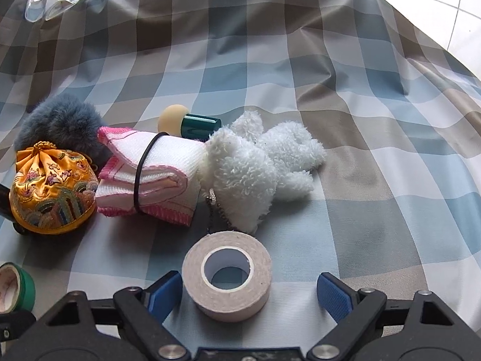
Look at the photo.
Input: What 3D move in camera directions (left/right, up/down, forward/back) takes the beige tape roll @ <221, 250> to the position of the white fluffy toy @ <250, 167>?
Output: 1.6 cm right, 4.7 cm up, 0.9 cm forward
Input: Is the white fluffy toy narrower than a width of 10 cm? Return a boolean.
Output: true
